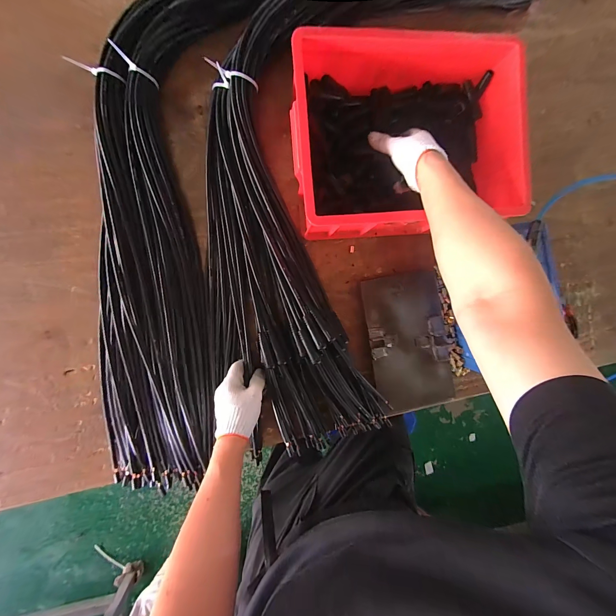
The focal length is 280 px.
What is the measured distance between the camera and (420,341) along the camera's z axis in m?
0.61

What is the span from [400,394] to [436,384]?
8.8 centimetres

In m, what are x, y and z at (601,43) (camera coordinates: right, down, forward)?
(0.719, -0.649, 0.676)

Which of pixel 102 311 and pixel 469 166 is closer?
pixel 102 311

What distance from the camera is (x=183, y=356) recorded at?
1.757ft

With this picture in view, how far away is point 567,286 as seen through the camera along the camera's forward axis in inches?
25.61

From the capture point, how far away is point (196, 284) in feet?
1.80

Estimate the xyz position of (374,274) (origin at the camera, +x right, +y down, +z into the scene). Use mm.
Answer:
(147, -75, 606)

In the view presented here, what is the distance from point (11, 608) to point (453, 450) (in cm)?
228.6

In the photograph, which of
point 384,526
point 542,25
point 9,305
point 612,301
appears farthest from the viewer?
point 612,301

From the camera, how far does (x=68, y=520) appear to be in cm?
127.6

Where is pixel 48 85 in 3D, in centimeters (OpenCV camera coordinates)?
(-51.0, -43.7, 54.1)

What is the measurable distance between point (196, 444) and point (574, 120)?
47.38 inches

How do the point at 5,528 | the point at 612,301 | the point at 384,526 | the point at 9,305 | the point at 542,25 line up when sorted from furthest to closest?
the point at 5,528
the point at 612,301
the point at 542,25
the point at 9,305
the point at 384,526

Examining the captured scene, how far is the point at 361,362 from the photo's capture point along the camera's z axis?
59.6 centimetres

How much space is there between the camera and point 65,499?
126.9cm

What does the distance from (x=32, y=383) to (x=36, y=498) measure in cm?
23.2

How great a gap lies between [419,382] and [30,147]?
0.90m

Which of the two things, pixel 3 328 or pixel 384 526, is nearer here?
pixel 384 526

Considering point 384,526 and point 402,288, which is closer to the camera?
point 384,526

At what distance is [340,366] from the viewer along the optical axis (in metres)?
0.57

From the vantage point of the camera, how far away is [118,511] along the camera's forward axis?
4.286 ft

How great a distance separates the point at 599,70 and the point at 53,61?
1217 mm
